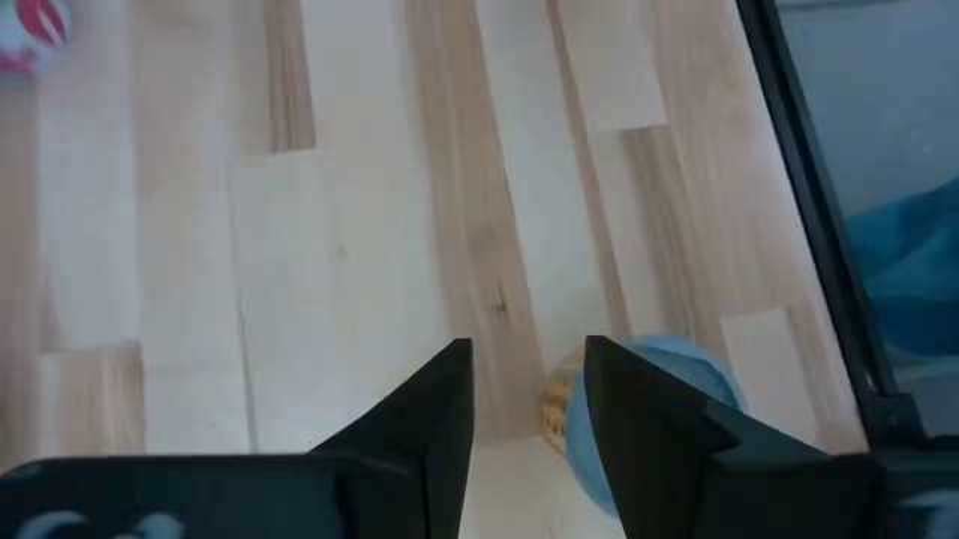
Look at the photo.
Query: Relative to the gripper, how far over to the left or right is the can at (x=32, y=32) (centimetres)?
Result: 22.7 left
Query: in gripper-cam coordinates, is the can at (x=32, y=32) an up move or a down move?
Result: up
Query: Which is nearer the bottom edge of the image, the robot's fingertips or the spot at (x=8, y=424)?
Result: the spot at (x=8, y=424)
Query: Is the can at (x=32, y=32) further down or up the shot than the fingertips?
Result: up
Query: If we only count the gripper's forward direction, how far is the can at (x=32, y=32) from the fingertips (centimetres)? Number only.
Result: 15.9
